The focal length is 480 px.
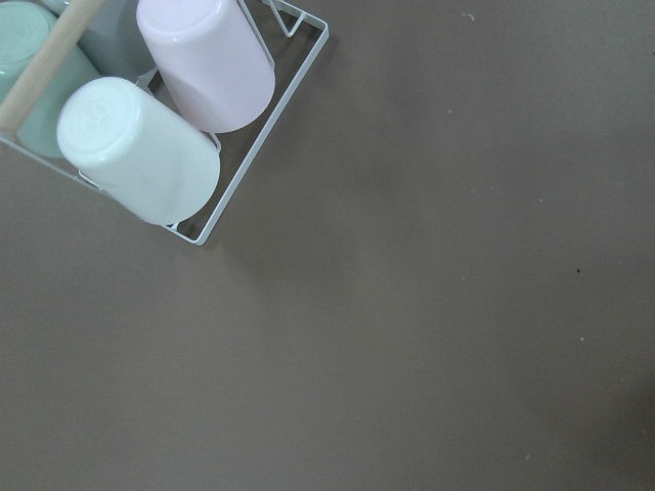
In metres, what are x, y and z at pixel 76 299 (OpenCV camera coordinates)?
(-0.222, 0.045, 0.420)

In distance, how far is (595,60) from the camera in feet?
1.341

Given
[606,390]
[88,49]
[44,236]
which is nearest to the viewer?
[88,49]

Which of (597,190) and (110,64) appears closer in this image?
(110,64)

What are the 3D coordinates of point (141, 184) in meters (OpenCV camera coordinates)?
(-0.114, -0.039, 0.290)

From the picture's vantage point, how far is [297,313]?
40.0cm

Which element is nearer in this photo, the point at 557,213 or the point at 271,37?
the point at 557,213

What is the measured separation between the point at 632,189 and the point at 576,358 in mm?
146

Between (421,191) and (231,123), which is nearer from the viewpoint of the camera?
(231,123)

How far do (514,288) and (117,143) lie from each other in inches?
12.14

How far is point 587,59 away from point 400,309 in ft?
0.886

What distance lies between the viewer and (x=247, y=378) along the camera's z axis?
15.56 inches

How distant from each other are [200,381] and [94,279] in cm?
13.2

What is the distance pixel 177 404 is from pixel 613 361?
352mm

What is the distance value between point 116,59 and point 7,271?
22.8 cm

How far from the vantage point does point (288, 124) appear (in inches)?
16.78

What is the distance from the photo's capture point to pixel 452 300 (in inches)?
15.32

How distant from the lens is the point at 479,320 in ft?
1.263

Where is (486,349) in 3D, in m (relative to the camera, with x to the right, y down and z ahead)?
(0.127, 0.081, 0.381)

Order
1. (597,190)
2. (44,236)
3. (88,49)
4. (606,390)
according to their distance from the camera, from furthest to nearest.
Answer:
(44,236), (597,190), (606,390), (88,49)

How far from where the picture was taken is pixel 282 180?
1.374 feet

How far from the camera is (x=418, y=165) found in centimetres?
40.9

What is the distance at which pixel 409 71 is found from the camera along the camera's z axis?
1.388 feet
